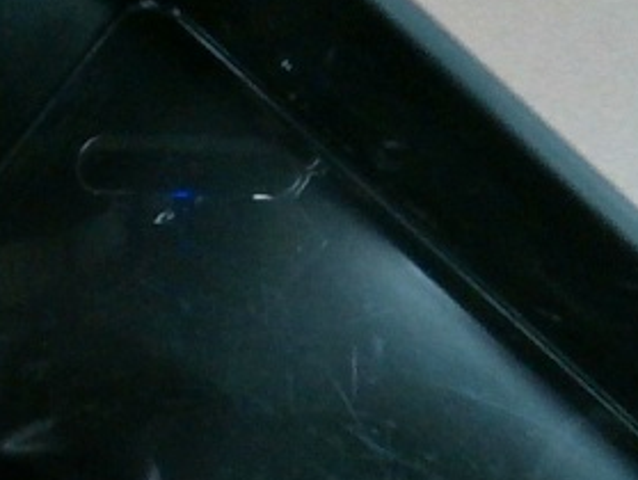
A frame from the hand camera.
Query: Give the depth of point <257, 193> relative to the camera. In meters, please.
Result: Approx. 0.213 m
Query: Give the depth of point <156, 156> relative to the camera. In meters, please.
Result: Approx. 0.209 m
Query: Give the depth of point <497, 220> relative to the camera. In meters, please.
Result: Approx. 0.163 m
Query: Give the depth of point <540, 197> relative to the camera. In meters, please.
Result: Approx. 0.134 m
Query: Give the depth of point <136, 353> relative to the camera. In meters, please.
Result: Approx. 0.212 m
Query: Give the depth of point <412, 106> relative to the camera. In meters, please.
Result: Approx. 0.142 m
